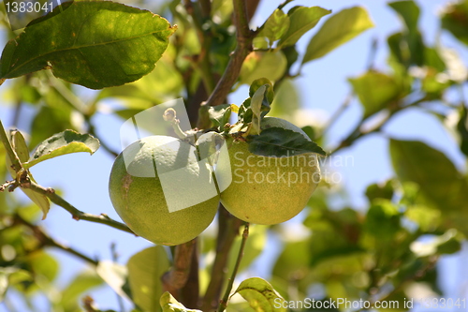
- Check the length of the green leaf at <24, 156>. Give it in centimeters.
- 5.7 centimeters
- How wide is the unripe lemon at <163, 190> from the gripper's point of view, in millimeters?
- 64 millimeters
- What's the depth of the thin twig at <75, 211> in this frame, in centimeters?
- 46.1 centimeters
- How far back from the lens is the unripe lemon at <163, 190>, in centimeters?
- 43.3 centimeters
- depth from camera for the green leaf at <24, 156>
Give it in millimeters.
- 475 millimeters
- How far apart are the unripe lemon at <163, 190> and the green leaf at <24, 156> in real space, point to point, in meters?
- 0.101 meters
